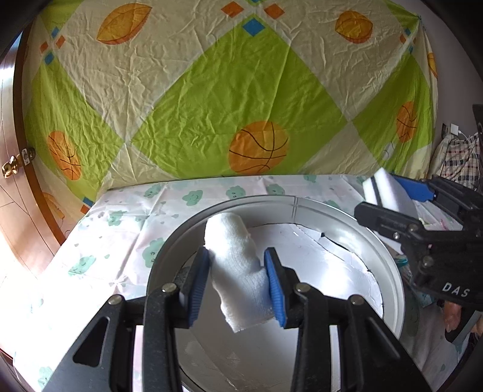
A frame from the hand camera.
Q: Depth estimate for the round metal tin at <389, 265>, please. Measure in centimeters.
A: Around 14.7 centimetres.
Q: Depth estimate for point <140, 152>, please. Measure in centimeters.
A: Around 38.7 centimetres.
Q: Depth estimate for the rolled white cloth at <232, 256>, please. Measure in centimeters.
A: Around 10.8 centimetres.
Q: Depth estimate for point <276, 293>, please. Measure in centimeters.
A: Around 8.2 centimetres.
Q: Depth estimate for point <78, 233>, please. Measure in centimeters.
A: Around 29.6 centimetres.
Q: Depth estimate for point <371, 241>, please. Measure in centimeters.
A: Around 18.5 centimetres.
